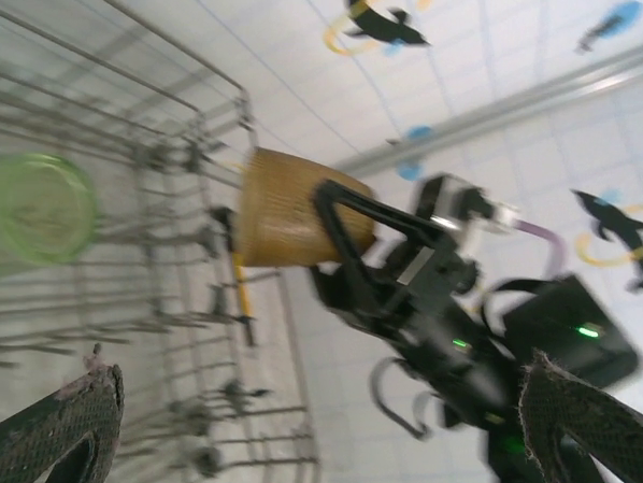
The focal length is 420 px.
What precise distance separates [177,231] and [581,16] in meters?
0.601

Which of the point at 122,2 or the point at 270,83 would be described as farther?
the point at 270,83

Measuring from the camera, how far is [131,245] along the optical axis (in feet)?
1.608

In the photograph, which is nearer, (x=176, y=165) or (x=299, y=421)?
(x=176, y=165)

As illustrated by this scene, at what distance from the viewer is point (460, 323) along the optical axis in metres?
0.277

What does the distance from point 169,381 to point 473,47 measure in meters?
0.575

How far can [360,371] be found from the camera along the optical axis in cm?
80.8

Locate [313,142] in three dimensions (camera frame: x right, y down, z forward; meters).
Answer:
(-0.014, -0.172, 0.735)

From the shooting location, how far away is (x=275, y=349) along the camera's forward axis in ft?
2.318

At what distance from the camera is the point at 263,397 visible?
0.641m

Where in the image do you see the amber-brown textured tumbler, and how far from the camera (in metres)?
(287, 213), 0.237 metres

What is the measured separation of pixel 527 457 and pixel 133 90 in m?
0.534

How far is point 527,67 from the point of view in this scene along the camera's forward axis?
63.6cm

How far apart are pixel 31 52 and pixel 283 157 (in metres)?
0.338

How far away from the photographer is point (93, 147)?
1.569 ft

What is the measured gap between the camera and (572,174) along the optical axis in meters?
0.696

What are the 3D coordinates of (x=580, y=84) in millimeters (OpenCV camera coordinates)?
(420, -255, 682)
